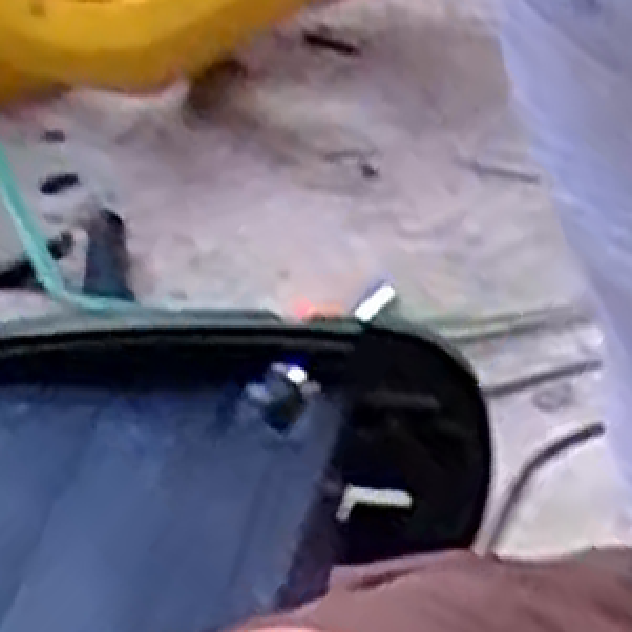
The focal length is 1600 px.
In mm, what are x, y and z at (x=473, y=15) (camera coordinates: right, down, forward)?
(160, -305, 1666)

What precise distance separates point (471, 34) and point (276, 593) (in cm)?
99.7

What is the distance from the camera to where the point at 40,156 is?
152.8 centimetres

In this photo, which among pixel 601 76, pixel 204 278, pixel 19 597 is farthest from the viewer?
pixel 204 278

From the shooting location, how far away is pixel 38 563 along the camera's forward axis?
29.26 inches

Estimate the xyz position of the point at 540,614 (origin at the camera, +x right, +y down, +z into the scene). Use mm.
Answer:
(55, 74, 395)

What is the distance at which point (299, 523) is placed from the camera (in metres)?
0.769

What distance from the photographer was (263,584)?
0.740 metres

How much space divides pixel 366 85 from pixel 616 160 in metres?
1.303

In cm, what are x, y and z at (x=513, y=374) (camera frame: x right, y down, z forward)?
(14.3, 4.3, 117.3)

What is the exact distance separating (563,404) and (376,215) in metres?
0.316

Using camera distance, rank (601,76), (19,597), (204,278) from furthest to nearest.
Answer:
(204,278) → (19,597) → (601,76)

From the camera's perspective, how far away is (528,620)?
39.1 centimetres

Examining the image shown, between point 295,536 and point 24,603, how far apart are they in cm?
13.4

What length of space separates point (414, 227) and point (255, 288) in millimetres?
153

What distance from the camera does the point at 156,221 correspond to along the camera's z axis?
1338mm

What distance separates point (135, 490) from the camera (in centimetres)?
77.6

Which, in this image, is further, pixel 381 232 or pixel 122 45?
pixel 122 45

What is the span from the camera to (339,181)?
1436 millimetres

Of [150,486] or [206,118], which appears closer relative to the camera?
[150,486]

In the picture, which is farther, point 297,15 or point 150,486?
point 297,15

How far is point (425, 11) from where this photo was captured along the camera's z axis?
1.669m

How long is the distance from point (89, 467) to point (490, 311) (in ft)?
1.684
